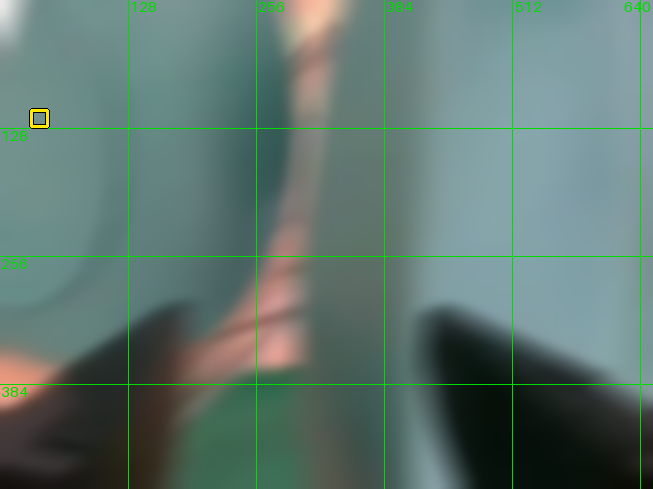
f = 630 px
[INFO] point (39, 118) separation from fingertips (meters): 0.146
